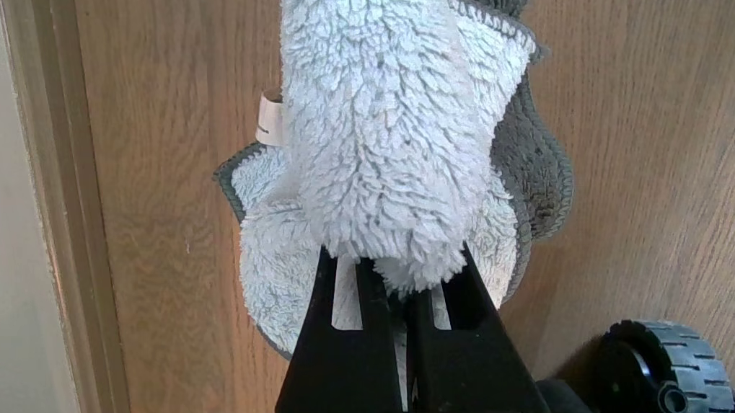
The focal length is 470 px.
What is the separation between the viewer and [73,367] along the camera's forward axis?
18.37 inches

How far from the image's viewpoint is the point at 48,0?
36.5cm

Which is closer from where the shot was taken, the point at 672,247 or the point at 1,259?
the point at 1,259

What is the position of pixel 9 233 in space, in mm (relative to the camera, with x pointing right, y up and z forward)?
(-288, -22, 362)

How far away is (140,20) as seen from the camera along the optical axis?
40.6cm

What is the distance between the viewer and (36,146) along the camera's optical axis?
0.375 metres

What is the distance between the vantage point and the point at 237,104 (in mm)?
440

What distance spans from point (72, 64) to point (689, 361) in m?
0.620

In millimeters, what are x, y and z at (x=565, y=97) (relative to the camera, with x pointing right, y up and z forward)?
(186, 102, 453)

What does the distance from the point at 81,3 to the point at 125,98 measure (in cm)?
8.5

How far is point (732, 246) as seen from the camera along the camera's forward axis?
519mm

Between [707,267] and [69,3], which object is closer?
[69,3]

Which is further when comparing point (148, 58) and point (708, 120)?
point (708, 120)

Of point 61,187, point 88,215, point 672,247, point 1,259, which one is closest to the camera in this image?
point 1,259

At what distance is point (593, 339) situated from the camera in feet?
1.842

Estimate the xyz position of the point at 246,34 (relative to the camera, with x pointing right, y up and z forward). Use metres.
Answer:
(-0.109, 0.153, 0.416)

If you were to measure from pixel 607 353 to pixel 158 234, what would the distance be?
1.646ft

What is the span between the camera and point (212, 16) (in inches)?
16.10

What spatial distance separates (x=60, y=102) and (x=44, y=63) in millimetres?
36

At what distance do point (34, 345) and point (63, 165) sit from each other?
166 millimetres

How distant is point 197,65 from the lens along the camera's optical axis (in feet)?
1.392

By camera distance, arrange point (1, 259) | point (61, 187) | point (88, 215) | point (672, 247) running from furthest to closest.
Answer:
point (672, 247)
point (88, 215)
point (61, 187)
point (1, 259)

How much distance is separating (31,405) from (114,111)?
0.923 ft
